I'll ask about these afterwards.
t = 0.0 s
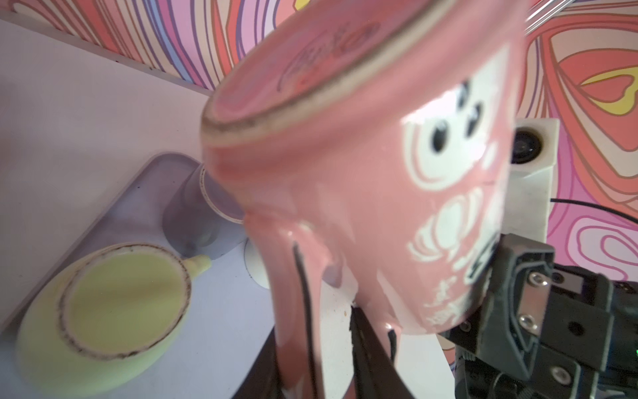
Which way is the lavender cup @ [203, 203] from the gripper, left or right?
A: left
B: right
A: left
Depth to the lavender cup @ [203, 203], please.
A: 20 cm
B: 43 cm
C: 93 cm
A: 20 cm
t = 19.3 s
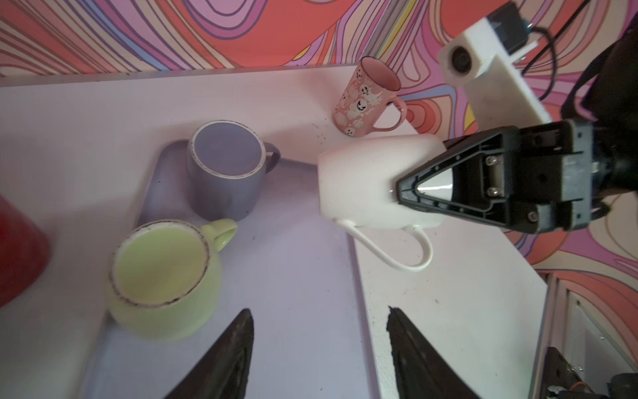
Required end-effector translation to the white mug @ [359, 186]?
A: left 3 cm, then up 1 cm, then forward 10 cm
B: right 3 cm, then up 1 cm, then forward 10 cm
B: right 3 cm, then up 1 cm, then forward 10 cm
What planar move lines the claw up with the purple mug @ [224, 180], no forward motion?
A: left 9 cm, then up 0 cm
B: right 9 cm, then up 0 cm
A: left 9 cm, then up 0 cm
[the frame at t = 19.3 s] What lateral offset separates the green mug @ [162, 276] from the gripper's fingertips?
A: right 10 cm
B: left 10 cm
B: left 10 cm
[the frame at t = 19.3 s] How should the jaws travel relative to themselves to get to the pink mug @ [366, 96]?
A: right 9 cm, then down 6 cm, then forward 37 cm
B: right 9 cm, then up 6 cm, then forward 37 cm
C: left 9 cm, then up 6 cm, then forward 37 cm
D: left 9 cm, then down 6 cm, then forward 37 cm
B: right 9 cm, then up 6 cm, then forward 37 cm
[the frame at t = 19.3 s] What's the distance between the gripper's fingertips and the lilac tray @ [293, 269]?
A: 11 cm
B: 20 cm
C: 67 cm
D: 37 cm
B: 20 cm
